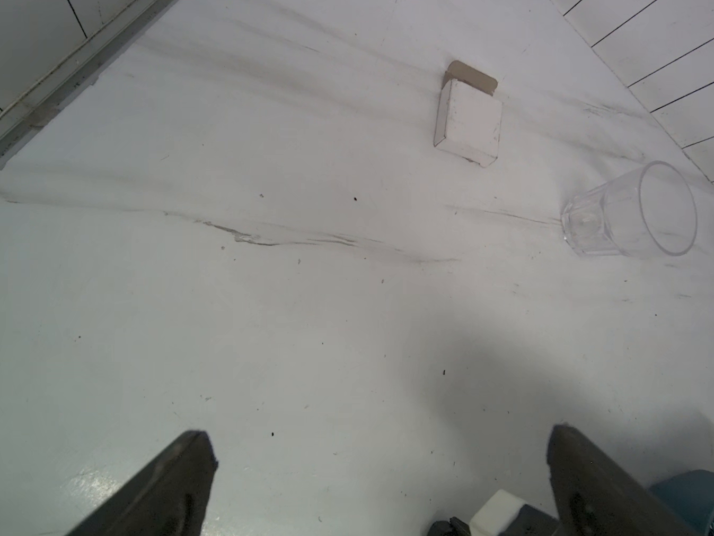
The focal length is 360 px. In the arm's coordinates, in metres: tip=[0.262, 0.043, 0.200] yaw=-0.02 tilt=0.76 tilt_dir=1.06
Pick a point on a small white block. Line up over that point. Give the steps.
Small white block: at (466, 136)
Where the gripper would land: (263, 358)
Gap right in the picture ≈ 0.174 m
Gap up in the picture ≈ 0.185 m
Picture right, in the arm's axes = (cos(yaw), sin(yaw)) = (cos(-0.02), sin(-0.02)) = (1.000, -0.020)
Picture up, in the arm's axes = (-sin(yaw), cos(yaw)) = (0.020, 1.000)
Move = gap right × picture right + gap up × picture up = 0.174 × (1.000, -0.020) + 0.185 × (0.020, 1.000) = (0.178, 0.182) m
Target = tip + move = (0.262, 0.043) + (0.178, 0.182) = (0.440, 0.225) m
Length of the move = √(0.178² + 0.182²) = 0.255 m
Lined up before moving (within 0.02 m)? 0.255 ≥ 0.02, so no
